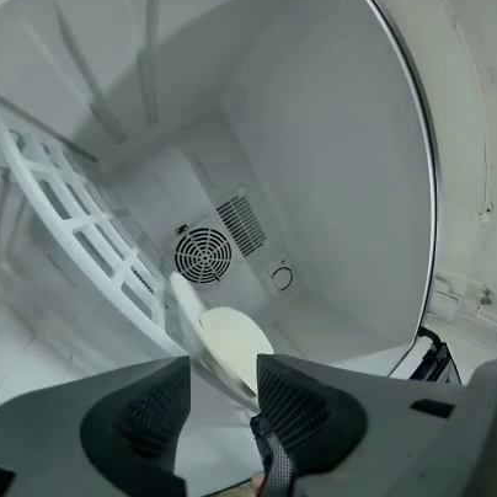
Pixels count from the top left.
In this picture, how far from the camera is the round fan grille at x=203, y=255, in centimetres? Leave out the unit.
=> 24
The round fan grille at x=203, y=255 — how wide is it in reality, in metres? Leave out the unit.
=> 0.08
